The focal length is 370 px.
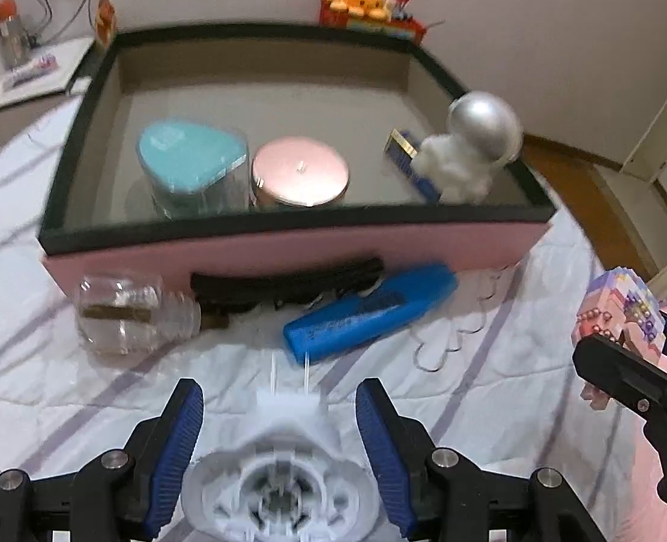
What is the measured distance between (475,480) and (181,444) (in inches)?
2.91

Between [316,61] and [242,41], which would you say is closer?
[242,41]

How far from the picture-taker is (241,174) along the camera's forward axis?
19.2cm

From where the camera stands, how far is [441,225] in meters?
0.177

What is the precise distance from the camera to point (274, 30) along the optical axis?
0.903 feet

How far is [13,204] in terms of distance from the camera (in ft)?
0.578

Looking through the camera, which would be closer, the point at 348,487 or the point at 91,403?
the point at 348,487

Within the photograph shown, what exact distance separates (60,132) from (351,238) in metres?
0.249

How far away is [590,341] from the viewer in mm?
118

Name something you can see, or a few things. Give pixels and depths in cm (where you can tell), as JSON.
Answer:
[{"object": "round table", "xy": [3, 377], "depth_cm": 12.1}, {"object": "pink round tin", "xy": [299, 175], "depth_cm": 16.0}, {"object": "blue case", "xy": [368, 310], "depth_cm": 18.2}, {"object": "black comb", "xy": [284, 281], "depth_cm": 17.4}, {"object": "teal-lidded clear container", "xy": [191, 167]}, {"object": "white cap", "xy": [278, 487], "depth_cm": 10.1}]

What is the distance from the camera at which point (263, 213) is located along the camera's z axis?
14.4cm

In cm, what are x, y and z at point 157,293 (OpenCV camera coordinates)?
(-7.6, 0.9, 14.9)

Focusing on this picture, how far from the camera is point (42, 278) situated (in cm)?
15.6

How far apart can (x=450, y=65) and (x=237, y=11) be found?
93.7 cm

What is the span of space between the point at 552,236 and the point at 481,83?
1.630m

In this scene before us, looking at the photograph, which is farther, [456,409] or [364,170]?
[364,170]

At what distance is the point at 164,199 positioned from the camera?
175mm

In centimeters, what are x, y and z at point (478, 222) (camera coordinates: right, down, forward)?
(7.7, -2.6, 18.4)
